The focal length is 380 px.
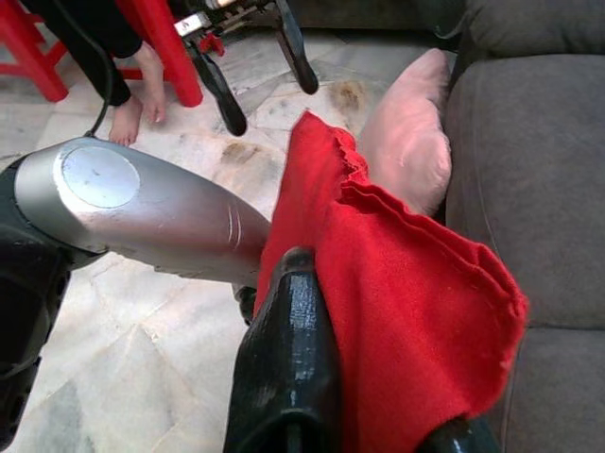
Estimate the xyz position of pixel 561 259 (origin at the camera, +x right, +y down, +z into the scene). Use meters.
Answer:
(0.314, 0.046, 0.460)

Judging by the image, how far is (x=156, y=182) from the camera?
31.3 cm

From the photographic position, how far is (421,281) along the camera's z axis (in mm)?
63

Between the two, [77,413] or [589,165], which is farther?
[77,413]

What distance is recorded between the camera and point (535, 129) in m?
0.577

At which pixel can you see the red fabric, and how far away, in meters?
(406,310), 0.060 meters

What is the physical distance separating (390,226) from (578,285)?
1.581 ft

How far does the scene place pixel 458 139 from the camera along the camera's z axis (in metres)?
0.646

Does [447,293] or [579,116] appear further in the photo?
[579,116]

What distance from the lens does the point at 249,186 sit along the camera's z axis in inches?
43.83

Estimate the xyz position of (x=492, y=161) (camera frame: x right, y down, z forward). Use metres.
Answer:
(0.291, -0.091, 0.581)

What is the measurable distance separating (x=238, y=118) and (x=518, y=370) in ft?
1.343

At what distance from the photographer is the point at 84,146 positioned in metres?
0.286

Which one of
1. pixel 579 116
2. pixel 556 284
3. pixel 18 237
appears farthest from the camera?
pixel 579 116

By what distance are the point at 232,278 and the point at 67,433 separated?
80.8 centimetres

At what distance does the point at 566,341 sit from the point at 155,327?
0.903 metres

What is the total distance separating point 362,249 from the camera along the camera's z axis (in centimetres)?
6.7

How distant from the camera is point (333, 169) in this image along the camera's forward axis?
118 mm
